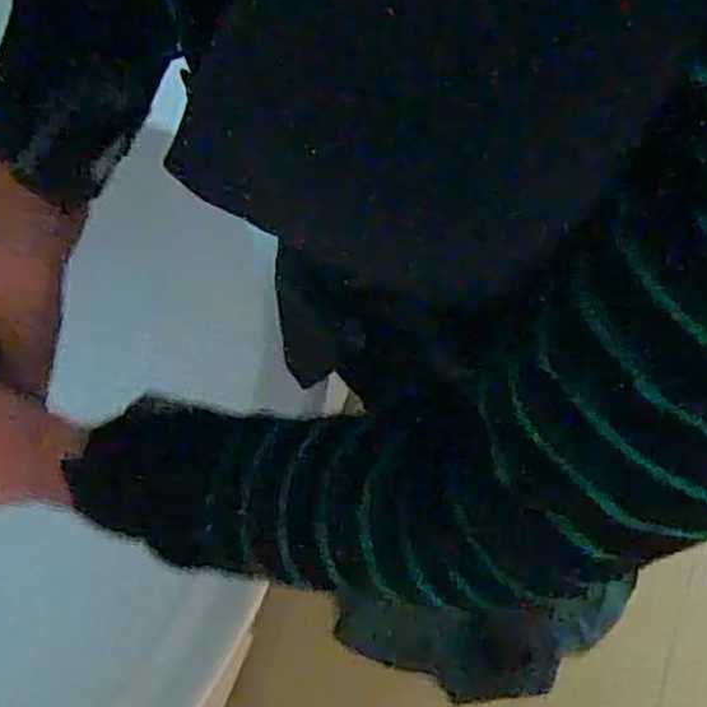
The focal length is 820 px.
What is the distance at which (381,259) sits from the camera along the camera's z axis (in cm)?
40.2

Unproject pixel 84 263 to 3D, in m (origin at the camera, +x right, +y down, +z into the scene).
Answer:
(-0.148, -0.049, 0.463)

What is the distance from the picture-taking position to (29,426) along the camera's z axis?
1.518 ft

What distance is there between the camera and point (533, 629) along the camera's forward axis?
1.354 metres

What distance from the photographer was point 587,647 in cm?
135.7

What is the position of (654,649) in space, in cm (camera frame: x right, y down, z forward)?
(50.4, 49.6, 133.0)

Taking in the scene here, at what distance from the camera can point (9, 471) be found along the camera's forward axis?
45.7 cm

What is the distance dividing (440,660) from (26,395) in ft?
3.554

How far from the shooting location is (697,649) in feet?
4.360

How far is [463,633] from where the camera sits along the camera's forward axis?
1366 millimetres

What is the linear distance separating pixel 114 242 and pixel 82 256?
0.79 inches

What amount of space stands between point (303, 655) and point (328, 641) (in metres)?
0.049

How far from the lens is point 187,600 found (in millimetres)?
554

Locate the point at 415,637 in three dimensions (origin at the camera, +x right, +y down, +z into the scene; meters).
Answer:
(0.108, 0.491, 1.382)

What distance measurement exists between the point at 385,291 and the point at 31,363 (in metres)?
0.203

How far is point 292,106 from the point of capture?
1.266ft
